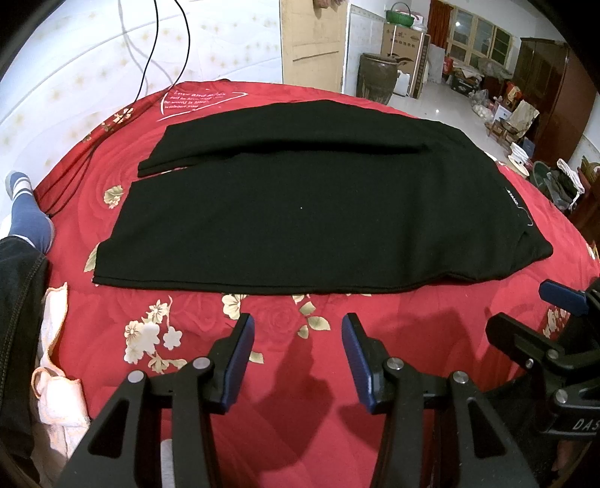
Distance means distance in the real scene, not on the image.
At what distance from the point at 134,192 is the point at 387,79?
1.97 meters

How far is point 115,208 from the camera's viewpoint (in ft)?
0.76

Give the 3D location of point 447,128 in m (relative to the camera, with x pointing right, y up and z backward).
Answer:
(0.305, 0.260, -0.337)

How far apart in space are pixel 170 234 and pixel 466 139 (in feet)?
1.75

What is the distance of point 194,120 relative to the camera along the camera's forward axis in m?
0.33

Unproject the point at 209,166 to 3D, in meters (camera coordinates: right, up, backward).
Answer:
(-0.106, 0.111, -0.253)

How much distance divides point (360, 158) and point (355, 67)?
1.84m

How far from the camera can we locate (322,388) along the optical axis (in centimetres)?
14.4

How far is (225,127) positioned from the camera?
296 millimetres

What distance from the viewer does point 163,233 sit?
206mm

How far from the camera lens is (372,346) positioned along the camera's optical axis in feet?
0.28

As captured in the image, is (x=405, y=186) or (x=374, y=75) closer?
(x=405, y=186)

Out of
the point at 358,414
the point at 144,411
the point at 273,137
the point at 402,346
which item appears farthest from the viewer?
the point at 273,137

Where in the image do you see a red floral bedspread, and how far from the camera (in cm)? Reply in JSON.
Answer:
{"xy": [285, 398], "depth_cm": 14.1}

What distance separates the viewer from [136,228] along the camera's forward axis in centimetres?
21.0

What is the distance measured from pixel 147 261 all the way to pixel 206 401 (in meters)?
0.18

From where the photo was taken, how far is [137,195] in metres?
0.24

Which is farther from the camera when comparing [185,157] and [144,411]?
[185,157]
